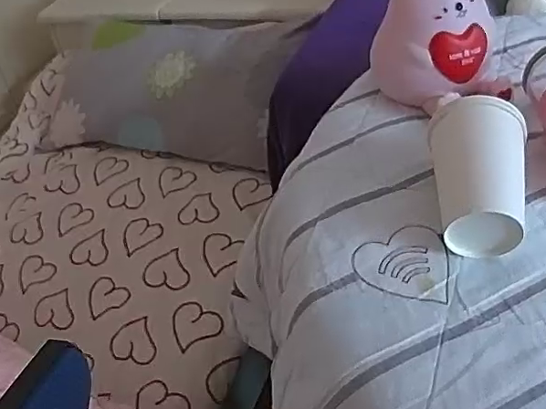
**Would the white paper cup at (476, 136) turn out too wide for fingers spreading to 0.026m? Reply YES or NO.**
YES

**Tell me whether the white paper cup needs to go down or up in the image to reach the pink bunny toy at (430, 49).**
up

